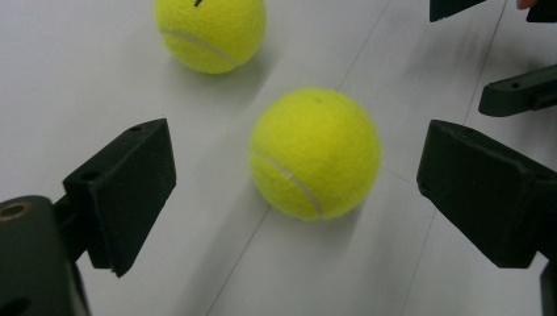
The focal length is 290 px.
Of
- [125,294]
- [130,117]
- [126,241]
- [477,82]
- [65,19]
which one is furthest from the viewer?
[477,82]

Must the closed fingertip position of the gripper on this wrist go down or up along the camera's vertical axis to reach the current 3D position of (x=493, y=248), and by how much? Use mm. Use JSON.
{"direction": "down", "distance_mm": 27}

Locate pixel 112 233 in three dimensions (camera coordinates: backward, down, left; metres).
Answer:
(-0.066, 0.018, 0.039)

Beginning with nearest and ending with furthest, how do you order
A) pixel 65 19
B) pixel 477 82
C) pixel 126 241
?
pixel 126 241 → pixel 65 19 → pixel 477 82

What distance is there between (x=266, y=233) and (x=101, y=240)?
0.107m

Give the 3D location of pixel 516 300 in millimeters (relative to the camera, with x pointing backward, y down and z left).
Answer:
(-165, 83, -139)

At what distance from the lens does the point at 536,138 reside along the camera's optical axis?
8.36 inches

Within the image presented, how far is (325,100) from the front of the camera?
0.128m

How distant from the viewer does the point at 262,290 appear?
0.499 ft

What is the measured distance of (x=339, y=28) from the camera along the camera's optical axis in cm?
23.2

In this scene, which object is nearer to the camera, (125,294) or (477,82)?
(125,294)

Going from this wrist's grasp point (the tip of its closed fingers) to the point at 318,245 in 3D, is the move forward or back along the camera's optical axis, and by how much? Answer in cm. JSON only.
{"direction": "forward", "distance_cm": 5.7}

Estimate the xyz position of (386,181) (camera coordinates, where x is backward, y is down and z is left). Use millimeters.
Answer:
(-186, 15, -71)

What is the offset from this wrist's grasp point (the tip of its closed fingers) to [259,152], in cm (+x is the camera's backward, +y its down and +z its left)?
(-2.5, 0.2, 1.3)

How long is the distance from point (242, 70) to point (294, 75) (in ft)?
0.125

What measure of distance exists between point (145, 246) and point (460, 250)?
18.5cm

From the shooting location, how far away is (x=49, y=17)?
20.4 cm

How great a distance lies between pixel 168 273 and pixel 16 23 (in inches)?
8.10

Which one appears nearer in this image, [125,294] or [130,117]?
[125,294]

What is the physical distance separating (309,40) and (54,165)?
0.628ft

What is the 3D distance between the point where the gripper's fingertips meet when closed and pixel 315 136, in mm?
17

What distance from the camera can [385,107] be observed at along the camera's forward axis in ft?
0.681

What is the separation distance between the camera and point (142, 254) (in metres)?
0.151

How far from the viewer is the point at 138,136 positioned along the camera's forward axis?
0.082 meters

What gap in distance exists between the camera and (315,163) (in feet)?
0.390

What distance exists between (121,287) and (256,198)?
3.29 inches

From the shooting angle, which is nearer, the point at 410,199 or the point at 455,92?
the point at 410,199
